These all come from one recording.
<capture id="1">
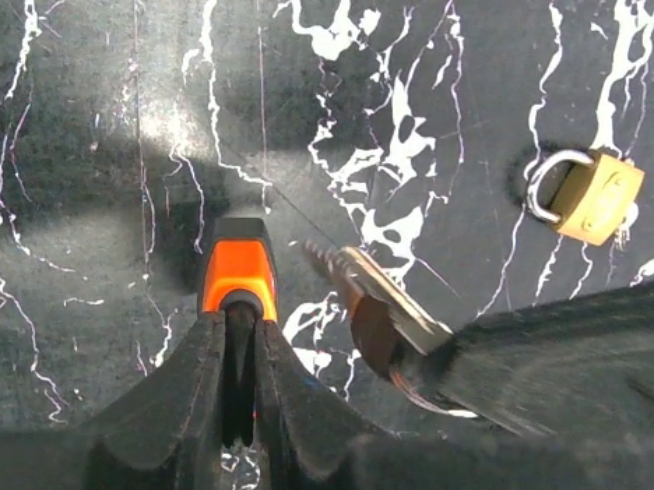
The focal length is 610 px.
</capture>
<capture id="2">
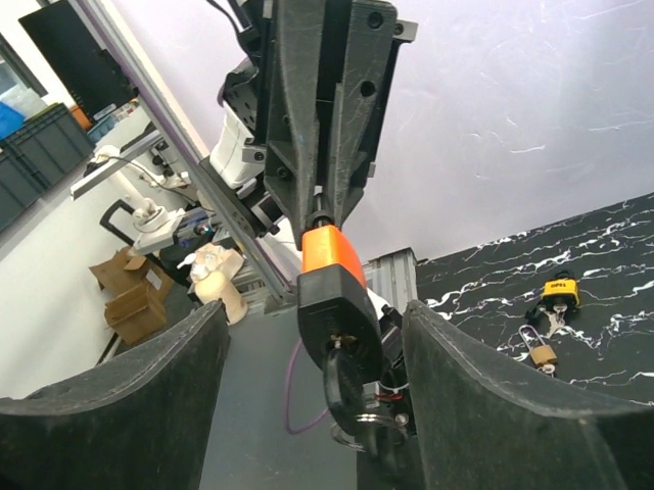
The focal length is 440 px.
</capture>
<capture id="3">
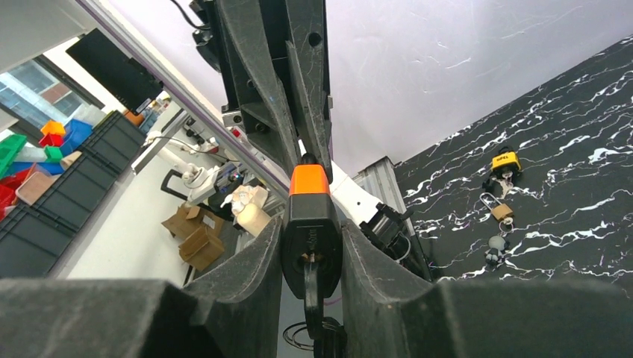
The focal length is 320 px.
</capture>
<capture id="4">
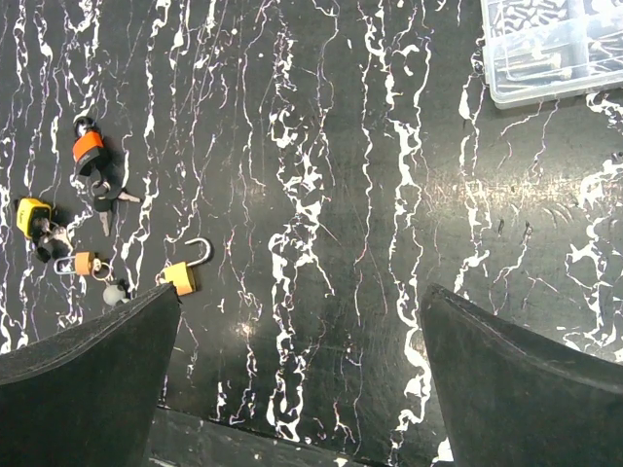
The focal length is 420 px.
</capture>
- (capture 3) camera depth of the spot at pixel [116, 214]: 234.3 cm
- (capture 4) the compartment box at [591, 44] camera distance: 32.5 cm
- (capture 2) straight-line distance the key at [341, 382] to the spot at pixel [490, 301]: 68.9 cm
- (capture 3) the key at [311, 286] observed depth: 11.1 cm
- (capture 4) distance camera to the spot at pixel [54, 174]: 58.8 cm
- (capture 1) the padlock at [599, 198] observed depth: 27.0 cm
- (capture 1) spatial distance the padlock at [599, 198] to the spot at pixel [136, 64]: 19.8 cm
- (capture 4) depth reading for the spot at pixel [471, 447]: 10.5 cm
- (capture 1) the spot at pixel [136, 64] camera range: 16.9 cm
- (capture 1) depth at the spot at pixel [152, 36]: 16.9 cm
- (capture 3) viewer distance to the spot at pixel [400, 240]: 64.3 cm
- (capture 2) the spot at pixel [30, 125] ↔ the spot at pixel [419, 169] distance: 257.8 cm
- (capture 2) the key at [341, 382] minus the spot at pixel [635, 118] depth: -62.4 cm
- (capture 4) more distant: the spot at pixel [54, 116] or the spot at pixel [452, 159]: The spot at pixel [54, 116]
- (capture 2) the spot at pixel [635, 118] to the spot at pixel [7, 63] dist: 349.3 cm
